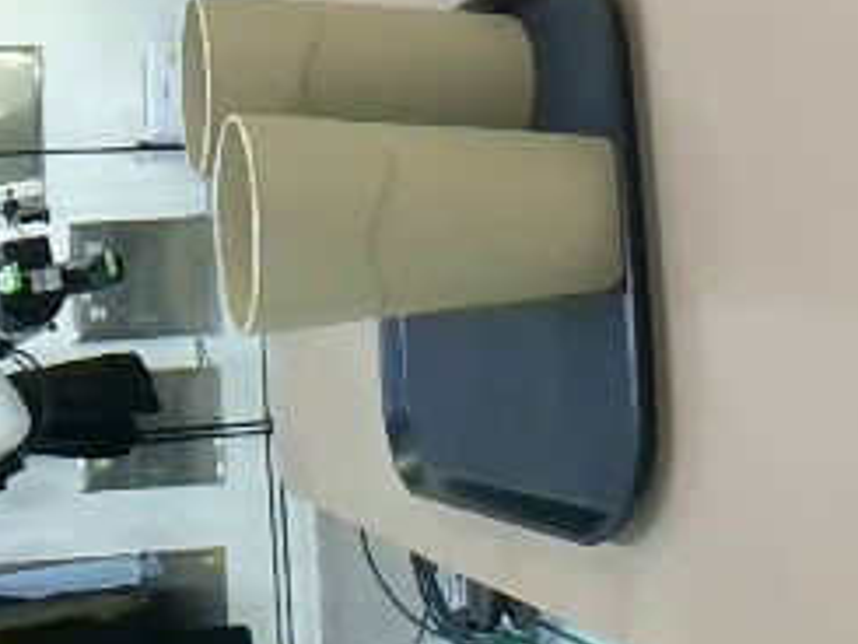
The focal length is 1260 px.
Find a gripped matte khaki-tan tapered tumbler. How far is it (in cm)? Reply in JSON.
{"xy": [341, 218], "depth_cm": 45.6}
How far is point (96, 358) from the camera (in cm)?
415.5
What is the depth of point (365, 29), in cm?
55.3
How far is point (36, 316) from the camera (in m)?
1.198
